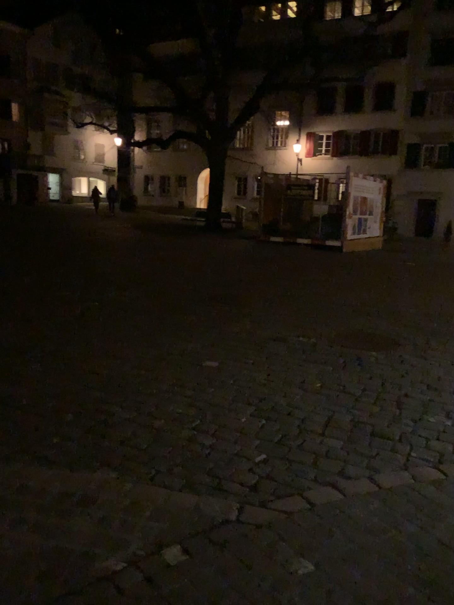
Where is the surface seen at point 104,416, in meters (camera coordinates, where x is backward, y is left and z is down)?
(-3.31, 0.81, 0.79)

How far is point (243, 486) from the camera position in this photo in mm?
2590

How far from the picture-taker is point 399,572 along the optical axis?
77.6 inches

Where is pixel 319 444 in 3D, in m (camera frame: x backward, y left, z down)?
(-3.06, -0.57, 0.91)

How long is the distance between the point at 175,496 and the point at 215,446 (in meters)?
0.57

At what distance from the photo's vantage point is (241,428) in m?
3.26

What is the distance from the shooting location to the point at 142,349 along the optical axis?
4703 millimetres

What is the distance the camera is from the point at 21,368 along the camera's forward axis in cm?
406

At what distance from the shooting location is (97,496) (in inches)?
95.4

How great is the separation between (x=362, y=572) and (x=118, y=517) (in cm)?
107

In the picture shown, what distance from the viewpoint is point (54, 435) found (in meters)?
3.02

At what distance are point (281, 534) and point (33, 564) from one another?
1.02 m

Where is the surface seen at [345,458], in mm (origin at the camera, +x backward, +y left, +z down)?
(-2893, -687, 938)

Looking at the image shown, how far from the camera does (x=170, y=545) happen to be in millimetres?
2102

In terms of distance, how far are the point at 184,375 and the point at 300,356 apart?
1203 mm

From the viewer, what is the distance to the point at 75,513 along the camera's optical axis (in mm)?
2285

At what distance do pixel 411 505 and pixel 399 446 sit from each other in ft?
2.08
